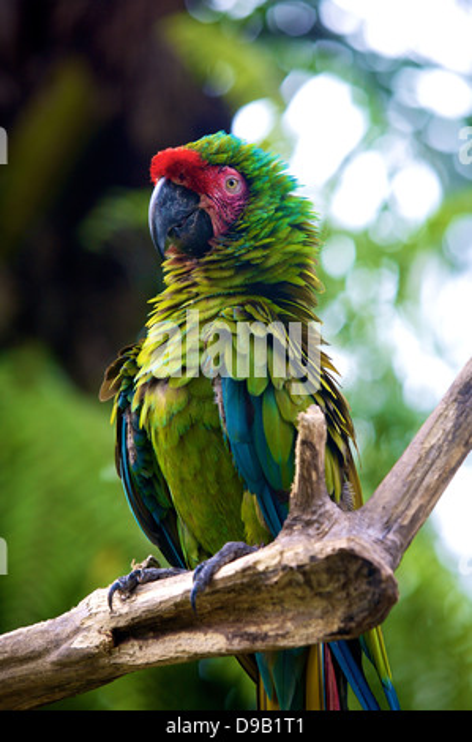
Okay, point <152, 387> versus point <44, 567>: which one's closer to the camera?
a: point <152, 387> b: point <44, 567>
a
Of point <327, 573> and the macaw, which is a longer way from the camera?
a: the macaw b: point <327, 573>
a
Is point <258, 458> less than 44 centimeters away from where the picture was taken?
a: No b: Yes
a
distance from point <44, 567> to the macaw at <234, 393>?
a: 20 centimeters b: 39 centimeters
b
